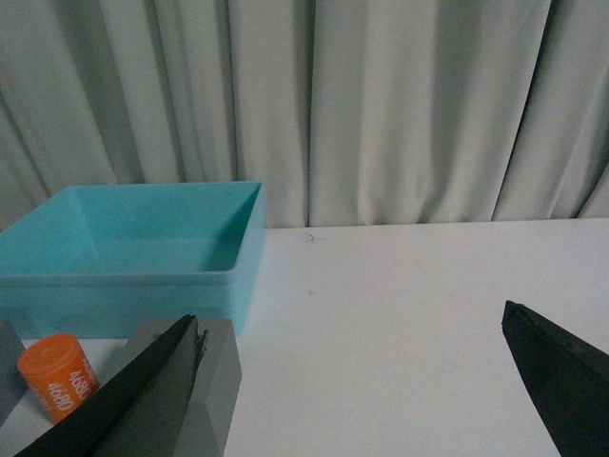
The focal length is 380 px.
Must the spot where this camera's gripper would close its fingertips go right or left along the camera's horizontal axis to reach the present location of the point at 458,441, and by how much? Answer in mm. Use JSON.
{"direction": "right", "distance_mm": 129}

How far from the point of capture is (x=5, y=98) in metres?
0.541

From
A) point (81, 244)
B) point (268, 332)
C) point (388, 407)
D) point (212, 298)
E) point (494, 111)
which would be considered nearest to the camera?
point (388, 407)

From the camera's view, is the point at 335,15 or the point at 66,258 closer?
the point at 335,15

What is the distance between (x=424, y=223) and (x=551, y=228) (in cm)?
20.9

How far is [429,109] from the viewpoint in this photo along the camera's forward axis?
56.2cm

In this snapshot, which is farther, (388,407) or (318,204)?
(318,204)

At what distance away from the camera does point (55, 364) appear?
1.049 ft

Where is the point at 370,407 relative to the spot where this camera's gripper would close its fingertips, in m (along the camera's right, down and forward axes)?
(0.056, 0.148, 0.266)

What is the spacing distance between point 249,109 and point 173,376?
50.7 cm

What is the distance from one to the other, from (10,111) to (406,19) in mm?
582

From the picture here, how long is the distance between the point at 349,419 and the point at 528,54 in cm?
50.7

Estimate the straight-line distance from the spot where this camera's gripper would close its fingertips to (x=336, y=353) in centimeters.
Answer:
34.6

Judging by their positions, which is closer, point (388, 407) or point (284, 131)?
point (388, 407)

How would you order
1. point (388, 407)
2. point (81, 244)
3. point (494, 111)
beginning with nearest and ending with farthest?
point (388, 407) < point (494, 111) < point (81, 244)

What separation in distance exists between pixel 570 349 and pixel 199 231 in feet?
1.950

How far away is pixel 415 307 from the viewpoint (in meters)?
0.486

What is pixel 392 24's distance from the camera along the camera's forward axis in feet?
1.618

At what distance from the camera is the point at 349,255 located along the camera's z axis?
589 millimetres

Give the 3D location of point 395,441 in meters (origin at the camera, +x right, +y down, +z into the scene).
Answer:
(0.081, 0.187, 0.338)

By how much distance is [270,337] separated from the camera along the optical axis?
0.449 metres

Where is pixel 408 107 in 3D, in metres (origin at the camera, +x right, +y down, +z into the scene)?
(0.152, -0.185, 0.556)

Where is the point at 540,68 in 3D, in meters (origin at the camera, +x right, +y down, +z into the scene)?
(0.325, -0.227, 0.517)

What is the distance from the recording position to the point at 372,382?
392 millimetres

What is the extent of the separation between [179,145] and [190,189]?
0.238ft

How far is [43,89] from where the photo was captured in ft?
1.733

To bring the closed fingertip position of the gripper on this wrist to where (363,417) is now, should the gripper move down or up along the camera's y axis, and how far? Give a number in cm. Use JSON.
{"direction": "down", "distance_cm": 15.3}
